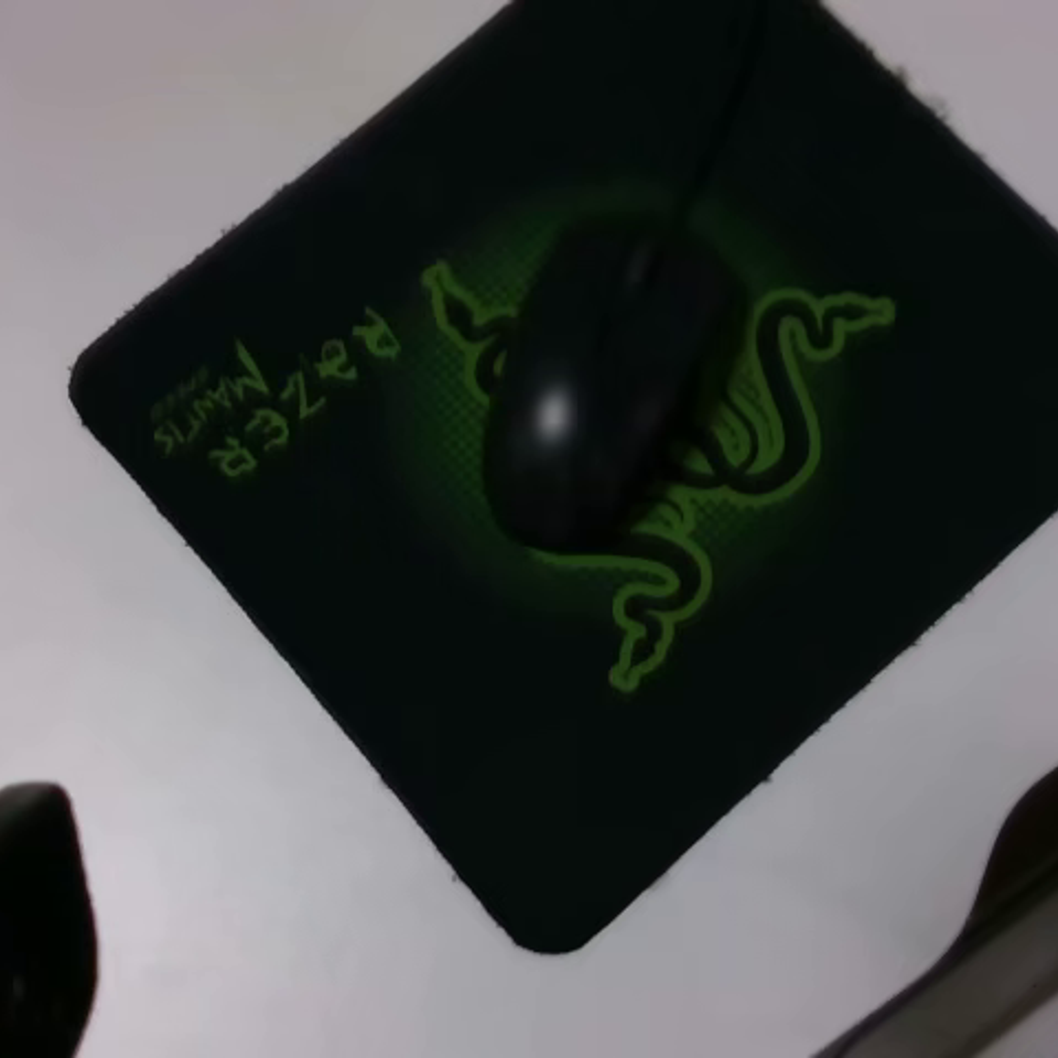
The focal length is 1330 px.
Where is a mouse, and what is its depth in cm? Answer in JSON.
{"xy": [633, 309], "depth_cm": 40.0}
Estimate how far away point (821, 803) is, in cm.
40.1
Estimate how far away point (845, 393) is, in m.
0.43
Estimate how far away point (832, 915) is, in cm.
39.4
